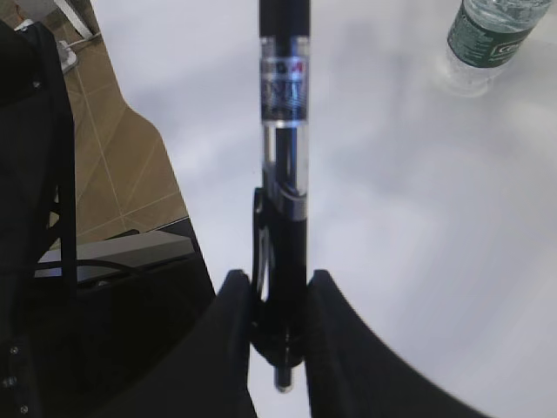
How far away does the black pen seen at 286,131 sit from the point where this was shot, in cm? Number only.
9.5
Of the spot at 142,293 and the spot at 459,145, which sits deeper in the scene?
spot at 142,293
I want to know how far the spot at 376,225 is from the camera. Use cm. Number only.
38.4
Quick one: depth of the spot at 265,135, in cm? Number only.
9.8
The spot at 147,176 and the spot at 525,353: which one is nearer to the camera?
spot at 525,353
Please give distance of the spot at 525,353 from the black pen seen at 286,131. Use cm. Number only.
34.5
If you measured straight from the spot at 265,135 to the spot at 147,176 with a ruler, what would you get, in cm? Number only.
123.0
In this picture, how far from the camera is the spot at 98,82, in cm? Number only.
136.9
